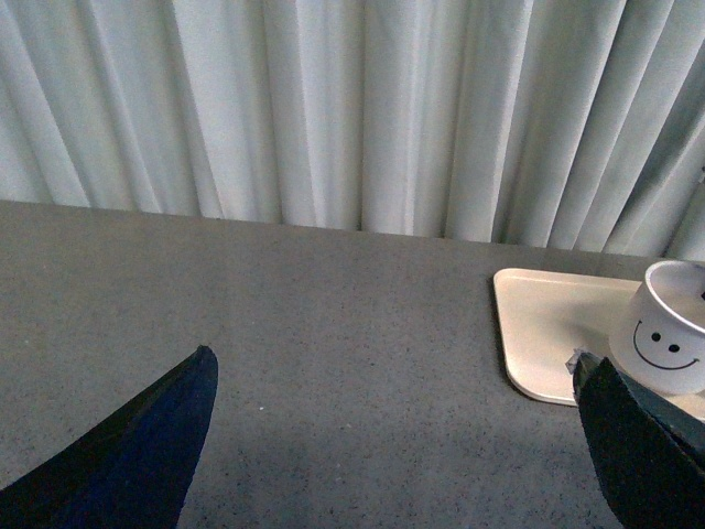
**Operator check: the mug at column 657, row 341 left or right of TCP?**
Right

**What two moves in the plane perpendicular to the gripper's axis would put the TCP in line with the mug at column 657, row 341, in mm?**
Right by 248 mm, down by 165 mm

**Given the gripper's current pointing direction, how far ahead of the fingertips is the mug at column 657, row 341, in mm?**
~210 mm

